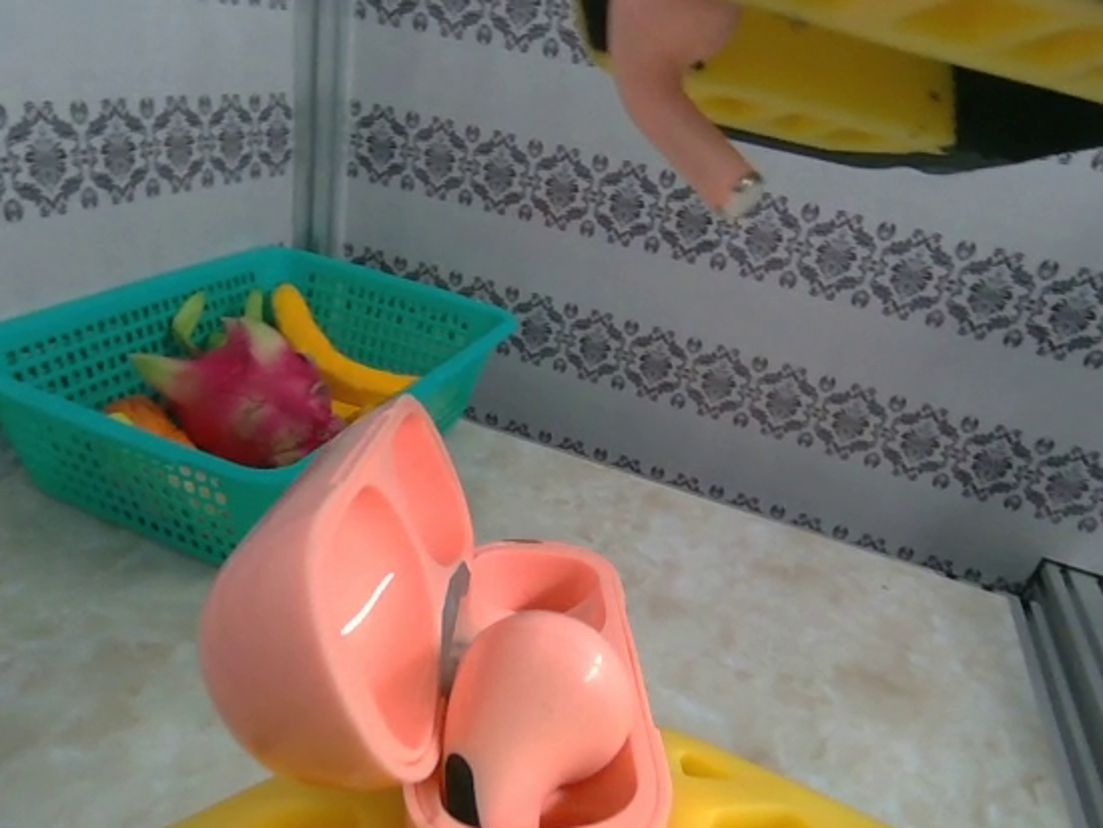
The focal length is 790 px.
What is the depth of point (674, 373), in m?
0.725
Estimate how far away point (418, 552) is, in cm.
8.1
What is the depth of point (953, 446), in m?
0.664
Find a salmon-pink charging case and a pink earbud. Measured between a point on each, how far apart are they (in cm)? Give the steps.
Salmon-pink charging case: pixel (333, 610), depth ≈ 5.7 cm
Pink earbud: pixel (540, 700), depth ≈ 6.0 cm
Difference across the image ≈ 1.7 cm
Depth difference = 6.0 - 5.7 = 0.3 cm
Total distance = √(difference across the image² + depth difference²) = √(1.7² + 0.3²) = 1.7 cm
